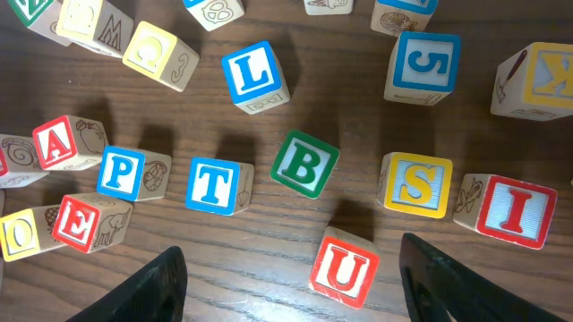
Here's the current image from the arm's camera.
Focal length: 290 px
Input: If a pan meant to centre the red-framed cube at (70, 139) went the right way but far too far, which edge of the view would the red-framed cube at (70, 139) drift toward, right or left?
Output: right
Input: Would it be false to say the red-framed cube at (70, 139) is to the right of the yellow block at (418, 173) from the camera's view?
Output: yes
